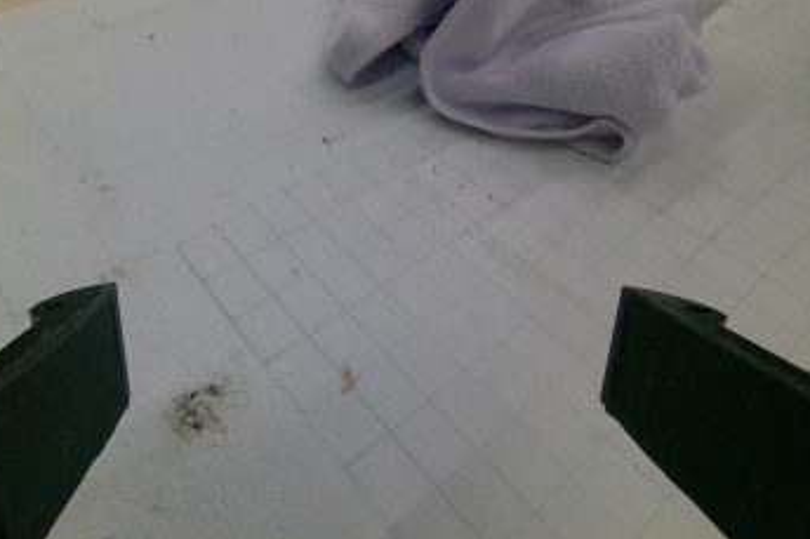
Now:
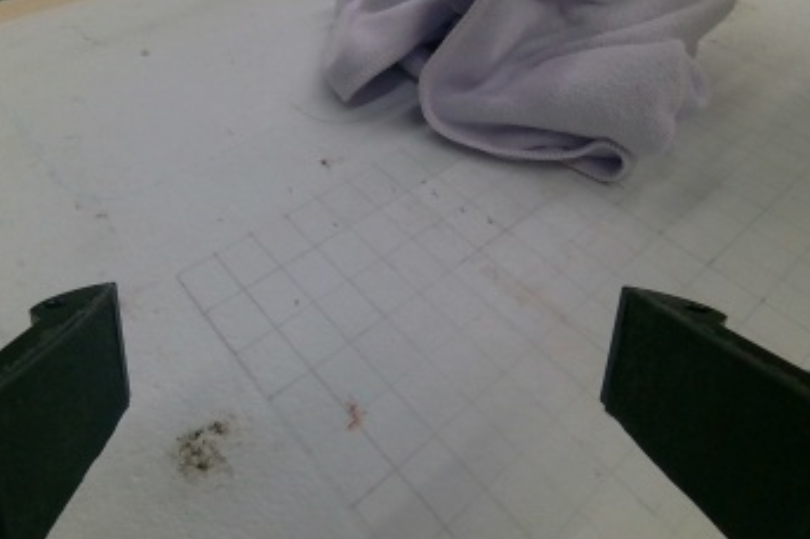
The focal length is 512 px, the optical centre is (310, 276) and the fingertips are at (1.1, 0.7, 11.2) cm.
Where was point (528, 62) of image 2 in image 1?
[529, 43]
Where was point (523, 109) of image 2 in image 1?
[524, 87]
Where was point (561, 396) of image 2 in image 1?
[557, 364]
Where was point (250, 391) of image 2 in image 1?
[246, 356]
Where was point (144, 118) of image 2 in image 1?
[149, 98]
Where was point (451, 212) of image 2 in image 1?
[450, 189]
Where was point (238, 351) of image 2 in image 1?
[236, 318]
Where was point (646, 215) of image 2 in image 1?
[647, 193]
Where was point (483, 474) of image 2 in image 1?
[477, 437]
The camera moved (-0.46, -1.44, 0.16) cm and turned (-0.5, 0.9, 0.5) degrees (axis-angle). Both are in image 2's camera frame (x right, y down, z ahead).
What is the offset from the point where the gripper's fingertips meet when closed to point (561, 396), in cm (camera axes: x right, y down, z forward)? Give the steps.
In image 1: (557, 364)
Lens distortion: small
Without the rotation = (557, 364) rotated by (0.5, -0.9, -0.5) degrees = (548, 357)
Parallax in y = 357 − 396 = -39 px
Pixels from centre = 357 − 276 = 81 px
Depth = (focal length × move down − pixels from centre × move ahead) ÷ parallax = (512 × (-1.44) − 81 × 0.16) ÷ (-39) = (-737.28 − 12.96) ÷ (-39) = -750.24 ÷ (-39) = 19.2 cm
Right of the camera = (x − centre x) × depth ÷ focal length = (561 − 310) × 19.2 ÷ 512 = 9.4 cm
Down from the camera = (y − centre y) × depth ÷ focal length = (396 − 276) × 19.2 ÷ 512 = 4.5 cm
Offset = (right, down, depth) − fingertips = (9.4, 4.5, 19.2) − (1.1, 0.7, 11.2) = (8.3, 3.8, 8.0) cm
Between the fingers? no
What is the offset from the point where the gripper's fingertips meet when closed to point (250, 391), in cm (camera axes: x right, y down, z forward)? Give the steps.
In image 1: (246, 356)
Lens distortion: small
Without the rotation = (246, 356) rotated by (0.5, -0.9, -0.5) degrees = (239, 352)
Parallax in y = 352 − 391 = -39 px
Pixels from centre = 352 − 276 = 76 px
Depth = (focal length × move down − pixels from centre × move ahead) ÷ parallax = (512 × (-1.44) − 76 × 0.16) ÷ (-39) = (-737.28 − 12.16) ÷ (-39) = -749.44 ÷ (-39) = 19.2 cm
Right of the camera = (x − centre x) × depth ÷ focal length = (250 − 310) × 19.2 ÷ 512 = -2.2 cm
Down from the camera = (y − centre y) × depth ÷ focal length = (391 − 276) × 19.2 ÷ 512 = 4.3 cm
Offset = (right, down, depth) − fingertips = (-2.2, 4.3, 19.2) − (1.1, 0.7, 11.2) = (-3.3, 3.6, 8.0) cm
Between the fingers? no
